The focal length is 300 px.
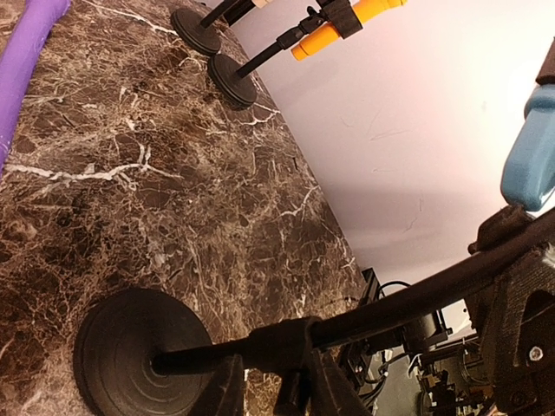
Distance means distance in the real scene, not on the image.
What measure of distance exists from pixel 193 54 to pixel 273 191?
0.832 feet

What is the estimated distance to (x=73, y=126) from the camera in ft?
0.685

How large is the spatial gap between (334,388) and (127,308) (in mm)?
164

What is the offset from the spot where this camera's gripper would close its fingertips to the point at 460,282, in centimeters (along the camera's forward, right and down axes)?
(-1.0, 6.0, -3.0)

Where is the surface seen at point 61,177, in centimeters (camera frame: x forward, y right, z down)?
(18.7, -15.9, -2.4)

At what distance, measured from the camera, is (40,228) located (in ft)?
0.528

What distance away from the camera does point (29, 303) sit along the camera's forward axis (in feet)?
0.447

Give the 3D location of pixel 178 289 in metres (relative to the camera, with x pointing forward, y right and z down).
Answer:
(0.239, -0.078, 0.068)

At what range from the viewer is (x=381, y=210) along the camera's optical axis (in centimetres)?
63.5

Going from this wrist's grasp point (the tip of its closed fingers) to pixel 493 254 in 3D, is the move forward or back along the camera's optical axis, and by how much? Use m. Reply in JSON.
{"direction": "back", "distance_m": 0.017}

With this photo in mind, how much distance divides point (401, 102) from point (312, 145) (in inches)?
8.81

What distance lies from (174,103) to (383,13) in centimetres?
50.5

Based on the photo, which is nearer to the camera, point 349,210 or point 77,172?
point 77,172

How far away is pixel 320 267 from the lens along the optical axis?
0.463 meters

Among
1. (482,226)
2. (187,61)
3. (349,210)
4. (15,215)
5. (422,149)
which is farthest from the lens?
(349,210)

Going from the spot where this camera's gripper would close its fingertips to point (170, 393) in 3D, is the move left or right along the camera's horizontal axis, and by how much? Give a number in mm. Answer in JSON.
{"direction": "left", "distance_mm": 74}

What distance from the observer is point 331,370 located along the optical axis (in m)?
0.081

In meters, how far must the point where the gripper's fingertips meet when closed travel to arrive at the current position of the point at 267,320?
0.230

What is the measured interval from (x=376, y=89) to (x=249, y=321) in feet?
1.739

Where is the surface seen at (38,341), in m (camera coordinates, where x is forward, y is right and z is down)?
(0.131, -0.142, 0.081)

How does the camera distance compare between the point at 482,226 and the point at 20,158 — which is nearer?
the point at 482,226

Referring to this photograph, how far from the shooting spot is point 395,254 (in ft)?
2.115

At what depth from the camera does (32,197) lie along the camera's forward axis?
0.534 ft

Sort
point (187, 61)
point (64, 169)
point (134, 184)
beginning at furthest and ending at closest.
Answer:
point (187, 61)
point (134, 184)
point (64, 169)

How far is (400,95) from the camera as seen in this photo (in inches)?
21.91

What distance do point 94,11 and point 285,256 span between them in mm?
411

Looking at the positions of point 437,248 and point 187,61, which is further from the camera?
point 437,248
